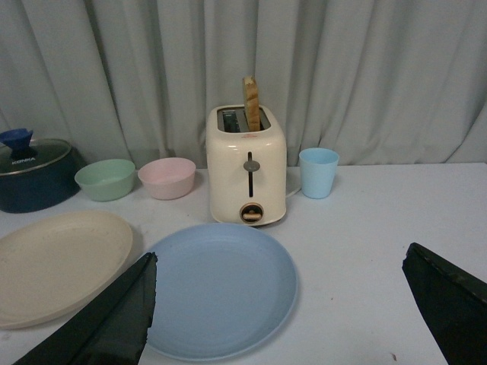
Q1. What distance is the blue plate at pixel (217,289) from the camera at? Report lengths in cm. Answer in a sentence.
A1. The blue plate at pixel (217,289) sits about 41.9 cm away.

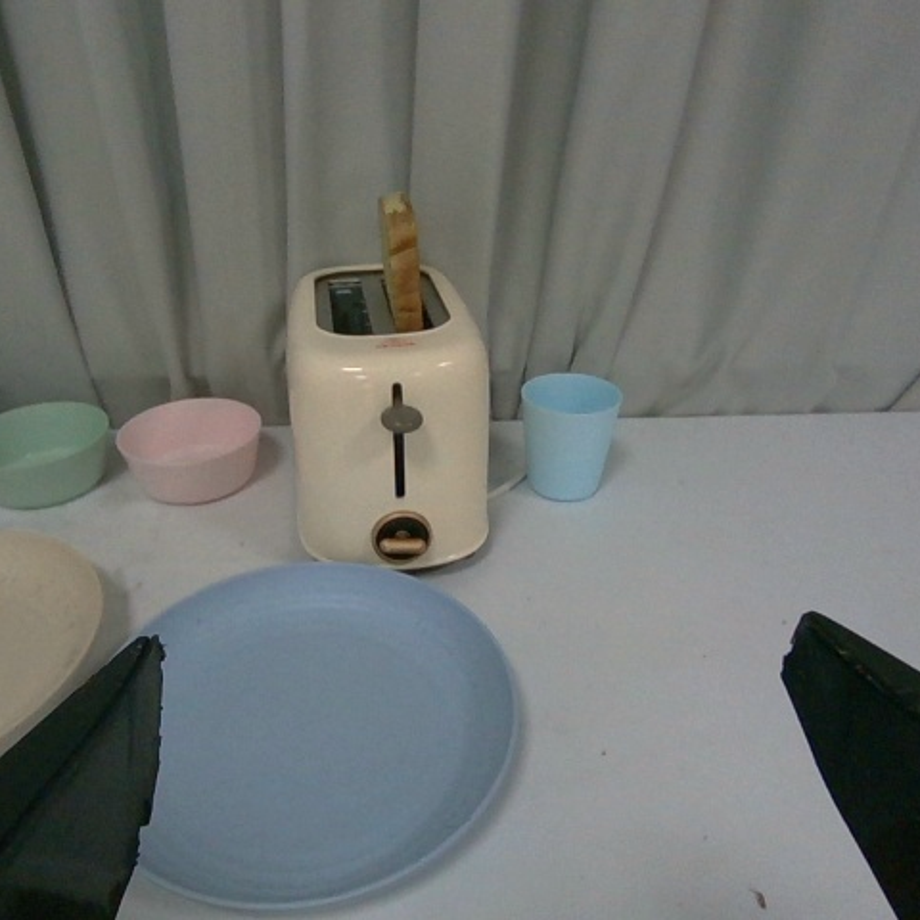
Q2. What distance is the blue plate at pixel (324,727) from the camera at? Report lengths in cm. Answer in a sentence.
A2. The blue plate at pixel (324,727) sits about 42.1 cm away.

